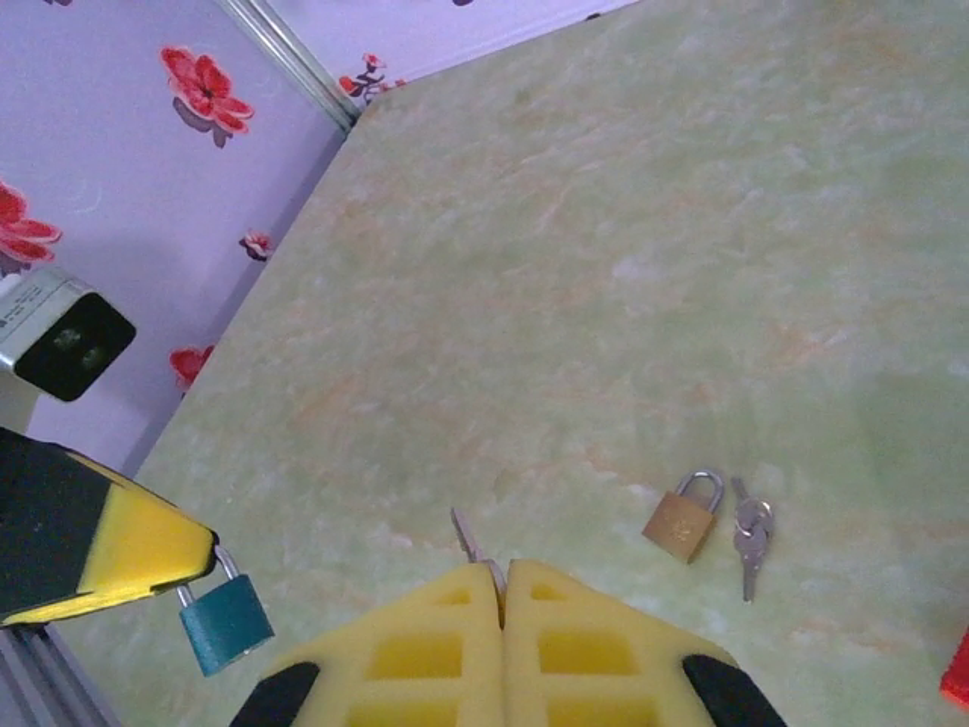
If someone pokes the right side of the silver key @ (751, 544) from the camera's perspective, does it slide farther or closer with respect to the small blue padlock @ (227, 624)? closer
On which side should I place a label so it sits over the small brass padlock @ (682, 523), right or left? right
To tow the small blue padlock @ (227, 624) over to the silver key @ (751, 544), which way should the robot drag it, left or right? right
